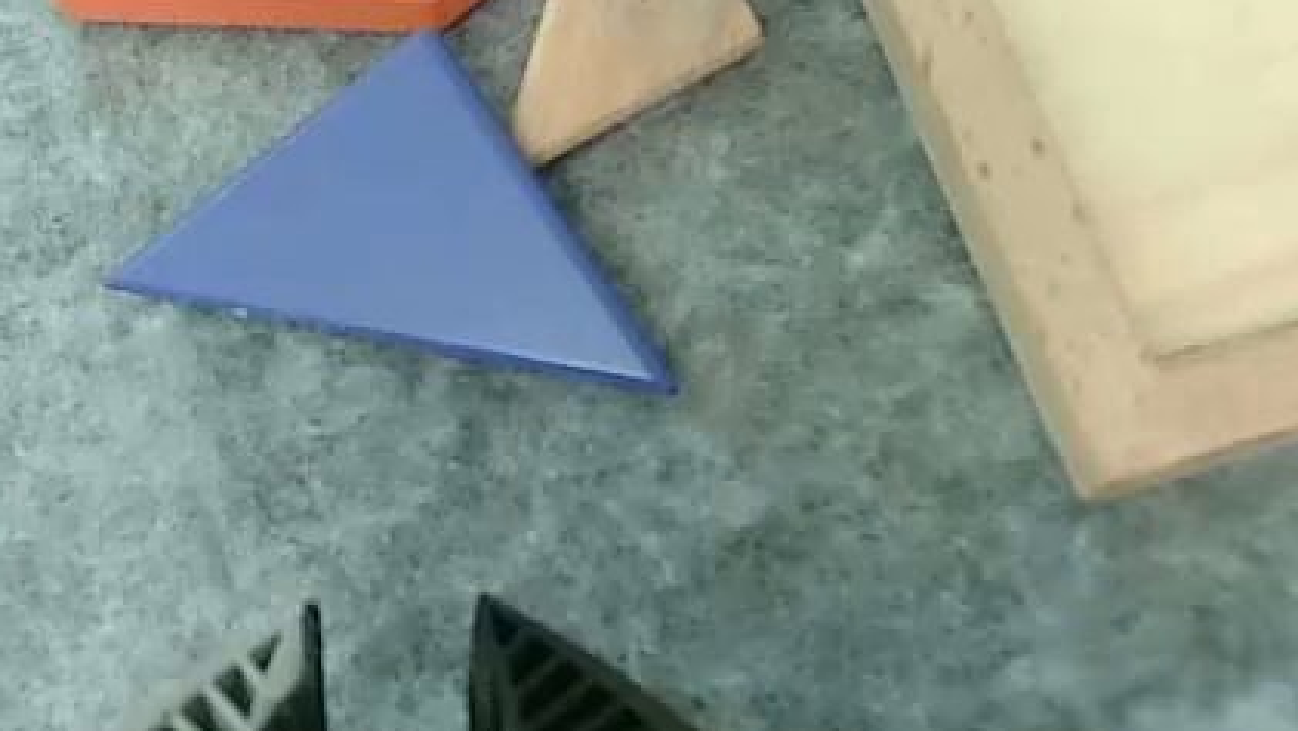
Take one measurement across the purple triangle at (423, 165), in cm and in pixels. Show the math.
Real size ≈ 3.3 cm
Edges: (390, 341), (446, 47)
Size in pixels = √((446 − 390)² + (341 − 47)²) = 299 px
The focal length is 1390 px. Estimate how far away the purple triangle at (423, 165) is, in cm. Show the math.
Depth = focal length × real size / size in pixels = 1390 × 3.3 / 299 = 15.3 cm
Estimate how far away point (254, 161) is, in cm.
17.1
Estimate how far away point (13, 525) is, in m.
0.165
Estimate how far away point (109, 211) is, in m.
0.173
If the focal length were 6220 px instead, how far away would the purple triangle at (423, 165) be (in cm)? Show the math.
Depth = focal length × real size / size in pixels = 6220 × 3.3 / 299 = 68.6 cm
